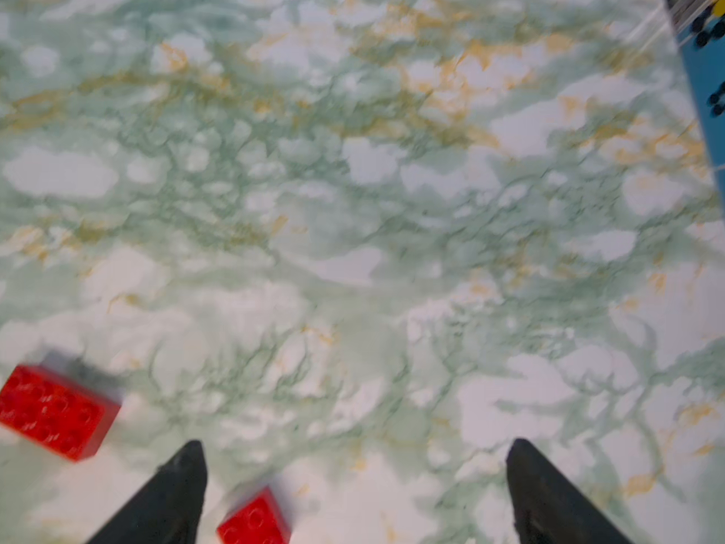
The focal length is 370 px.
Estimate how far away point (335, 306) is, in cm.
27.5
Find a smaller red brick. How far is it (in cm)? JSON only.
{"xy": [254, 532], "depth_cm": 22.0}
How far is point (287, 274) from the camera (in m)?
0.280
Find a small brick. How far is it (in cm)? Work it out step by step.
Location: (43, 405)
Endpoints: (3, 386), (103, 436)
Size in the image = √((103 − 3)² + (436 − 386)²) = 112 px
True size ≈ 6.6 cm
Distance from the camera = focal length × true size ÷ size in the image = 370 × 6.6 ÷ 112 = 21.8 cm
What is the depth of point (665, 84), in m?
0.356
